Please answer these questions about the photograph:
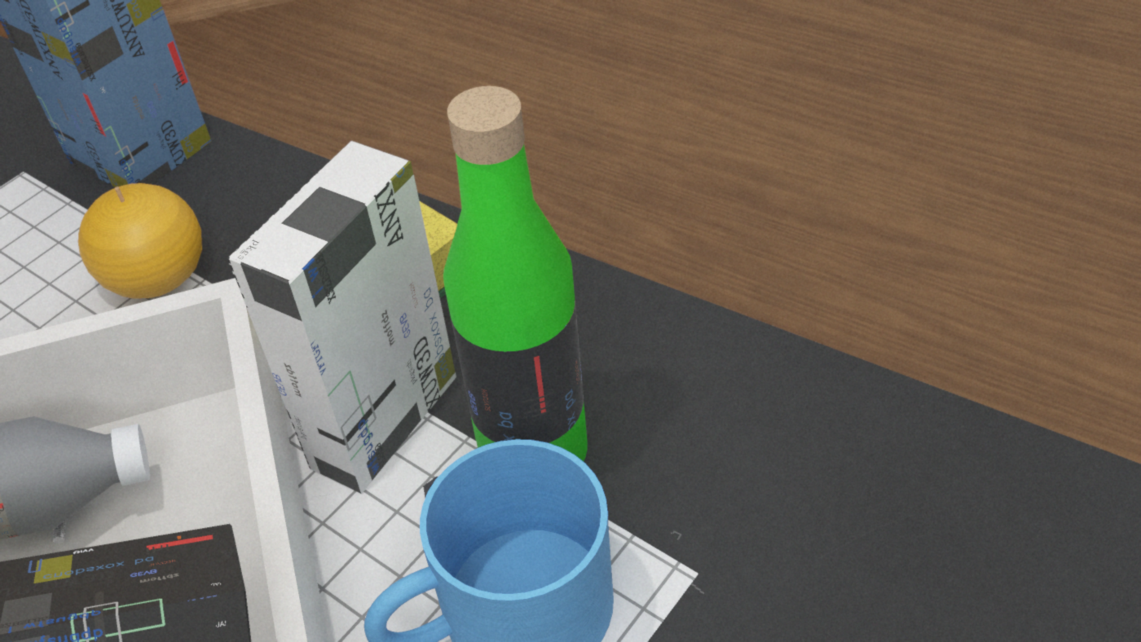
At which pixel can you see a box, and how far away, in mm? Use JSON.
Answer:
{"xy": [349, 312], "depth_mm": 559}

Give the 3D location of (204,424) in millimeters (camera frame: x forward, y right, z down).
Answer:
(666, -208, 59)

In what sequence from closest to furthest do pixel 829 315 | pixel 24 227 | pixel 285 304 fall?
pixel 285 304 → pixel 24 227 → pixel 829 315

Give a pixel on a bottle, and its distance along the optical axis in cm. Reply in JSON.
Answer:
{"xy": [510, 286], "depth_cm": 51.6}

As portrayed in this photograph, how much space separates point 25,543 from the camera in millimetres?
619

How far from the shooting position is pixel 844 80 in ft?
6.383

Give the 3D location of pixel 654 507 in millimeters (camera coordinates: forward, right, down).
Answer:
(614, 44, 98)

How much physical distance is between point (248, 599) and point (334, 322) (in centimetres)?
15.3

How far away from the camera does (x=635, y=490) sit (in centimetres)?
62.2

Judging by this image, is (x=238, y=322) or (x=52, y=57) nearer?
(x=238, y=322)

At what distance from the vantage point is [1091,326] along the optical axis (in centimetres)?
155.2

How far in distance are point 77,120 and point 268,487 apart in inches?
14.57

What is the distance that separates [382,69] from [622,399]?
1510 millimetres

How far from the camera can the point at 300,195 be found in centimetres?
54.9

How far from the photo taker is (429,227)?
27.96 inches

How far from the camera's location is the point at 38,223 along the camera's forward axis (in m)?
0.798

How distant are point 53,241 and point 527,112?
1.225m

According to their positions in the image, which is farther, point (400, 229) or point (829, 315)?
point (829, 315)

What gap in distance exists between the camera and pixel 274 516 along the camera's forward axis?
21.04 inches
